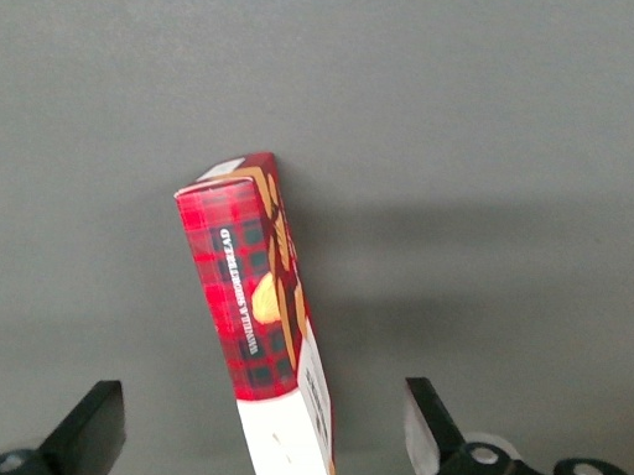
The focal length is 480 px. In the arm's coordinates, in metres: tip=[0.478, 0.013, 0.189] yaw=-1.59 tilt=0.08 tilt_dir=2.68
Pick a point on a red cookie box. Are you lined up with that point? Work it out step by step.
Red cookie box: at (258, 320)
Going straight down, the gripper lands at: (278, 281)
Error right in the image ≈ -0.010 m
Error up in the image ≈ -0.018 m
Image right, in the arm's axes = (cos(yaw), sin(yaw)) = (cos(-1.59), sin(-1.59)) = (-0.019, -1.000)
Image up, in the arm's axes = (-sin(yaw), cos(yaw)) = (1.000, -0.019)
Move = error right * image right + error up * image up = -0.010 * (-0.019, -1.000) + (-0.018) * (1.000, -0.019) = (-0.018, 0.010) m
Target = tip + move = (0.478, 0.013) + (-0.018, 0.010) = (0.460, 0.023) m
Distance to move = sqrt((-0.018)^2 + 0.010^2) = 0.021 m
Lined up (within 0.02 m)? 0.021 >= 0.02, so no
